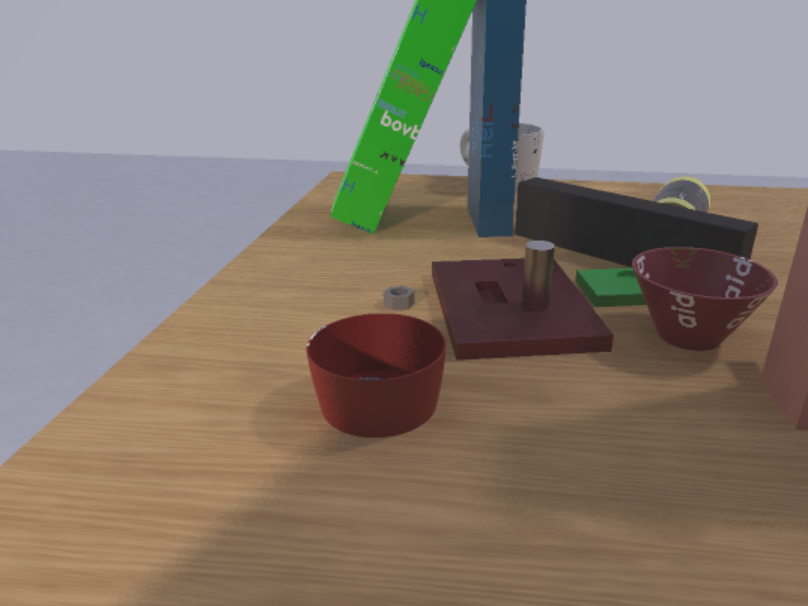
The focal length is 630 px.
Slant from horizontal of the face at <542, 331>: 2 degrees
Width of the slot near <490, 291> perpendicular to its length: 1.7 centimeters
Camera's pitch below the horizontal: 25 degrees
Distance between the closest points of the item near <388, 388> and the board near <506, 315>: 2.9 centimeters
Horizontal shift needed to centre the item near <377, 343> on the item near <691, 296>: 20.9 centimeters
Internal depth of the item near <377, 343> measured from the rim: 3.4 centimeters
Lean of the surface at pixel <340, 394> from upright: 6 degrees
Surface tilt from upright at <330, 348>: 7 degrees
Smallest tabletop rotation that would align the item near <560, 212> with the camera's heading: 44 degrees
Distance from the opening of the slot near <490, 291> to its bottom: 0.7 centimeters
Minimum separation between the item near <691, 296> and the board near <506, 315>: 2.9 centimeters
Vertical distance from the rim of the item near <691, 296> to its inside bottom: 4.3 centimeters
